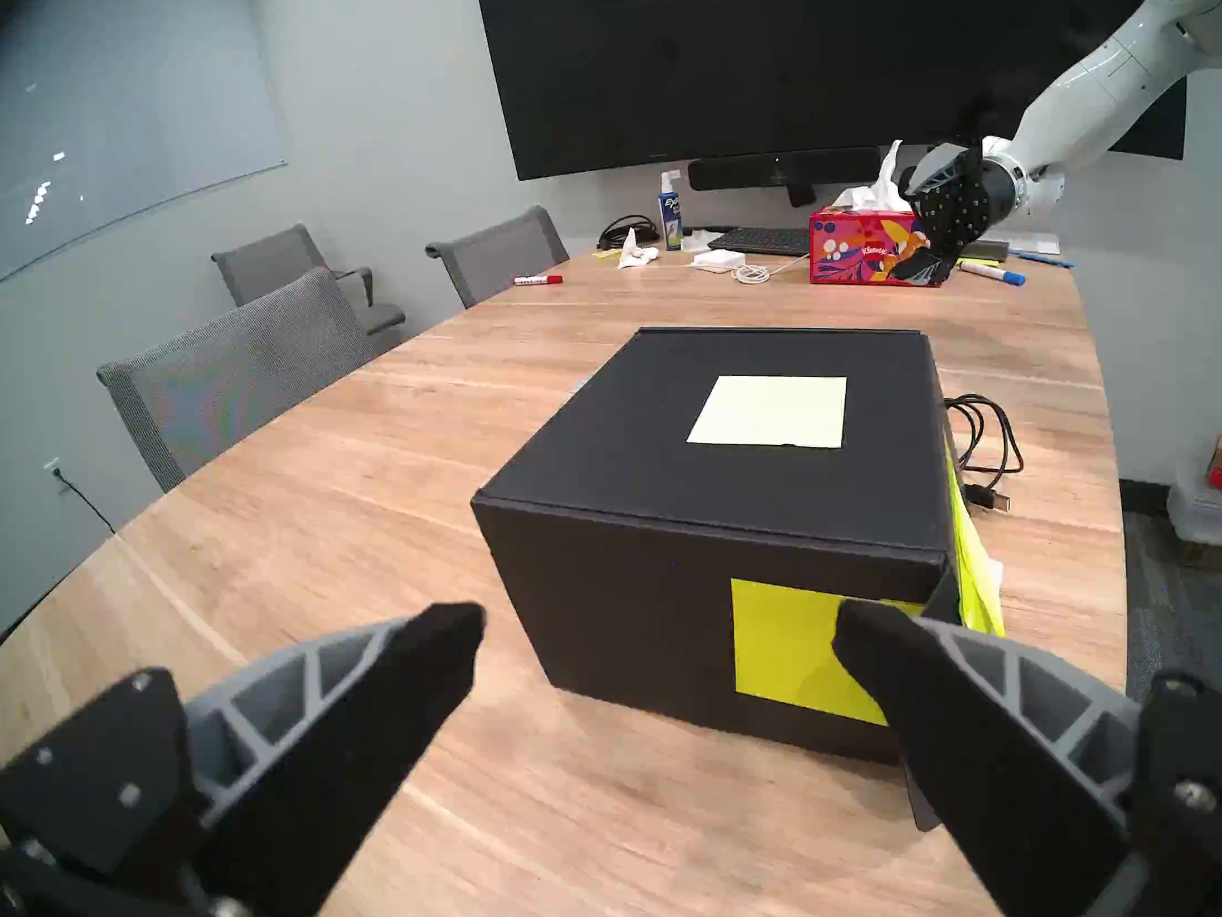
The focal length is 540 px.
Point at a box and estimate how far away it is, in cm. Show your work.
Pixel: (679, 575)
Opposite edges: (486, 541), (954, 547)
Apparent span = sqrt((954 - 486)**2 + (547 - 541)**2) = 468 px
True span ~ 20.7 cm
Distance = focal length * true span / apparent span = 540 * 20.7 / 468 = 23.9 cm
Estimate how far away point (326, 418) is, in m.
0.769
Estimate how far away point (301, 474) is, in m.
0.631
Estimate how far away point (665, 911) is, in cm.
22.8
